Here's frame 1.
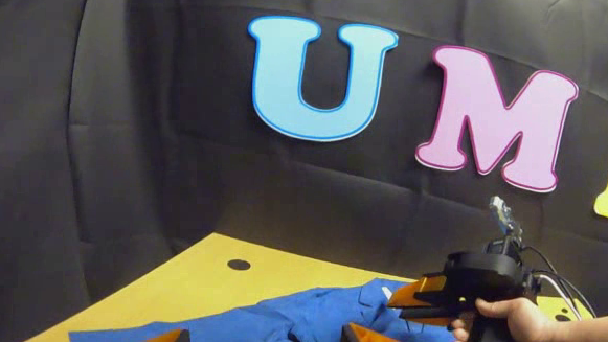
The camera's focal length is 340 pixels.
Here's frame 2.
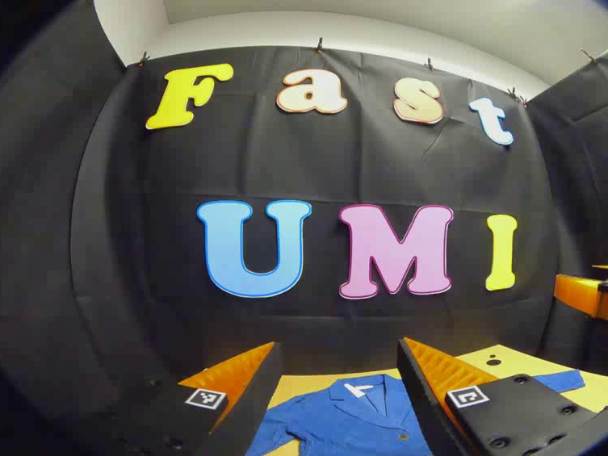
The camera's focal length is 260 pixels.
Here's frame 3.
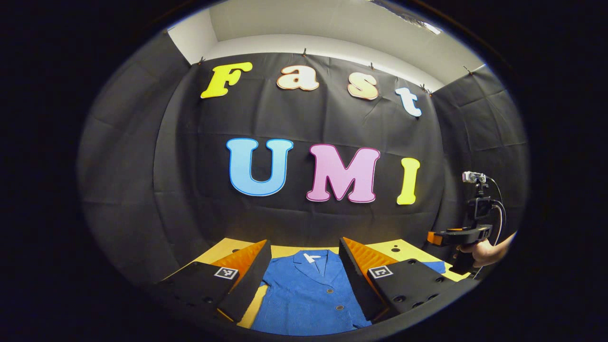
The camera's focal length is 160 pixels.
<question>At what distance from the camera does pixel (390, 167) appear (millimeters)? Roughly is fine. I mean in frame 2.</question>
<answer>710mm</answer>
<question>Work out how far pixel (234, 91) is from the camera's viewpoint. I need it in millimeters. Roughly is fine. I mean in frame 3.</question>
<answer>651mm</answer>
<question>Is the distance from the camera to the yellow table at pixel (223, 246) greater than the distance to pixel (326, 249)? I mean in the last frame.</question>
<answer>no</answer>
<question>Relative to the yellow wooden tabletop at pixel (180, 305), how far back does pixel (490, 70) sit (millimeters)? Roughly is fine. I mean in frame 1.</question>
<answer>131mm</answer>
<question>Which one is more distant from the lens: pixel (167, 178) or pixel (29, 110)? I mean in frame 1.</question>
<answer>pixel (167, 178)</answer>
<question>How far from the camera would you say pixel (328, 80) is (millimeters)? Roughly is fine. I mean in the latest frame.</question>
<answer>651mm</answer>
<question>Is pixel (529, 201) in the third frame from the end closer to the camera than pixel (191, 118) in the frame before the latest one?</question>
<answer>yes</answer>
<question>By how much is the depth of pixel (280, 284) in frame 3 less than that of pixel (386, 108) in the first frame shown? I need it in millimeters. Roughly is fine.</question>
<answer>303mm</answer>
